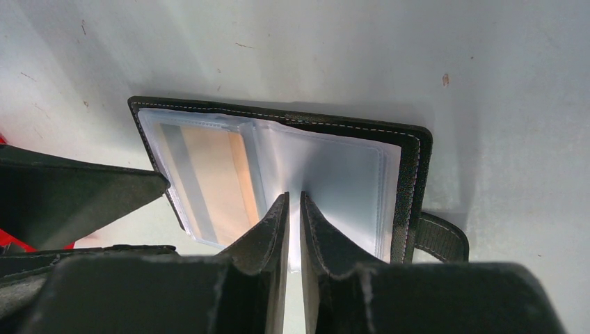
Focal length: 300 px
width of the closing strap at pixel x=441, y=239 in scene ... 0.022 m
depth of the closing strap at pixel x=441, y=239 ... 0.124 m
